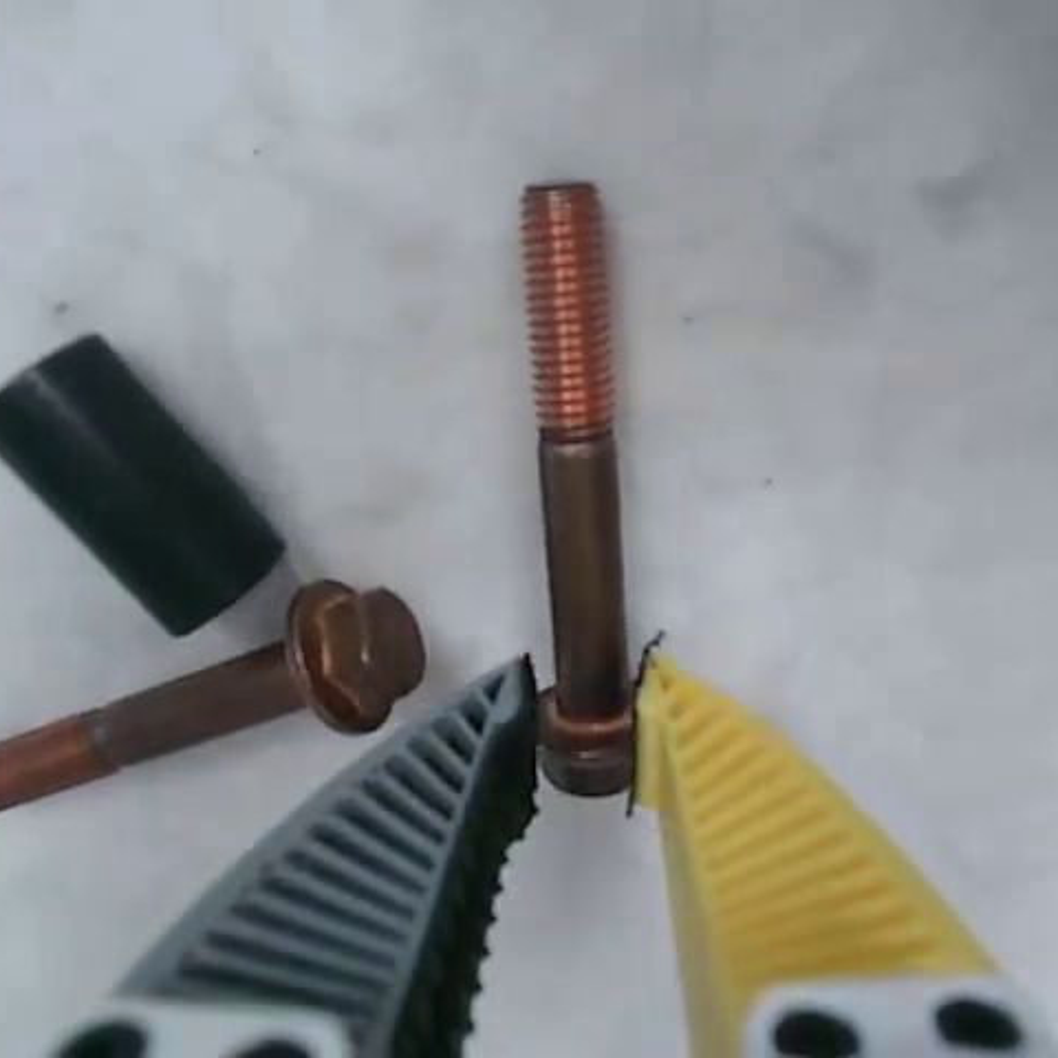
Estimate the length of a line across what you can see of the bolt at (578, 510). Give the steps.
Actual size ≈ 7.5 cm
Edge pixels: (566, 183), (589, 795)
Size in the image = √((589 − 566)² + (795 − 183)²) = 612 px
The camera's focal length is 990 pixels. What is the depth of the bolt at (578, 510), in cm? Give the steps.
Distance = focal length × actual size ÷ size in the image = 990 × 7.5 ÷ 612 = 12.1 cm
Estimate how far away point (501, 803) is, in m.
0.11
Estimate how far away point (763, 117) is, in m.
0.12
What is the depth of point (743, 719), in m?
0.11
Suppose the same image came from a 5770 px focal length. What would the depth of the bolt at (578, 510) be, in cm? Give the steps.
Distance = focal length × actual size ÷ size in the image = 5770 × 7.5 ÷ 612 = 70.7 cm
